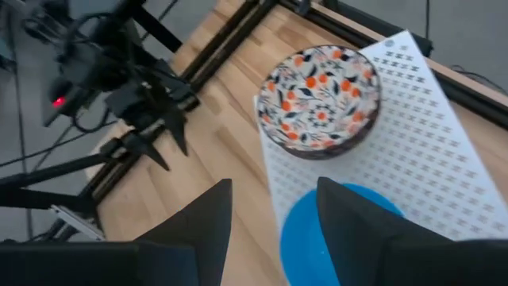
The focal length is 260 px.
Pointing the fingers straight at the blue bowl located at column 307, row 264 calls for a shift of 0.04 metres right and 0.14 metres down.
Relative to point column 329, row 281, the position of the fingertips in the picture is higher.
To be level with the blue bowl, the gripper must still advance 0.09 metres.
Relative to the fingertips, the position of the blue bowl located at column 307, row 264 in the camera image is lower.
